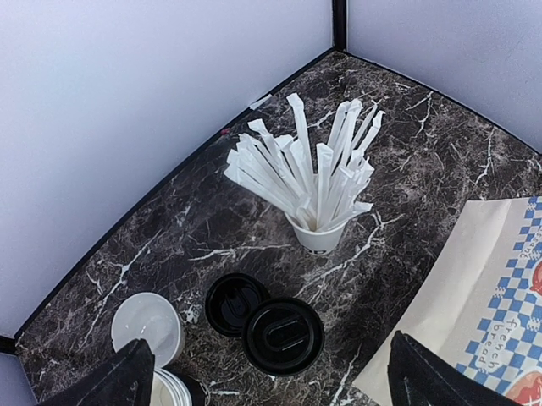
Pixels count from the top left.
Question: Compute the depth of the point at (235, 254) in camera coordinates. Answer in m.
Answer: 0.464 m

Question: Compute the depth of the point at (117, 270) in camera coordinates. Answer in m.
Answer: 0.484 m

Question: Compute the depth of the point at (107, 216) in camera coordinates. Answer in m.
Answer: 0.529 m

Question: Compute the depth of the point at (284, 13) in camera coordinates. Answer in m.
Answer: 0.564 m

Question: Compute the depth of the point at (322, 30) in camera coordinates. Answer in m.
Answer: 0.687 m

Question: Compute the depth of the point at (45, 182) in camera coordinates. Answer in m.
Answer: 0.392 m

